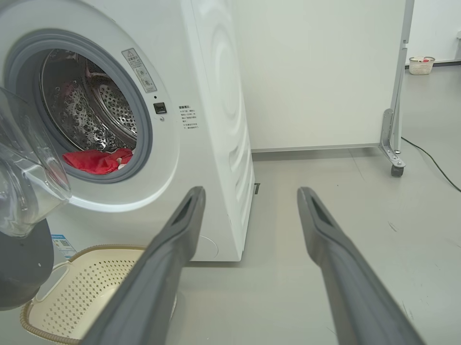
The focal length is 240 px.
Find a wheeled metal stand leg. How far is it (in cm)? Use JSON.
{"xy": [398, 164], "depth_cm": 86.0}
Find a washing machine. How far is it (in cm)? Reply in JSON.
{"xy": [119, 66], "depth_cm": 40.2}
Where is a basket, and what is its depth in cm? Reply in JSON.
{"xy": [420, 63], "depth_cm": 199.7}
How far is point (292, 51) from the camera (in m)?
0.83
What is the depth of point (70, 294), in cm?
53.2
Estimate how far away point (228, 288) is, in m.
0.58
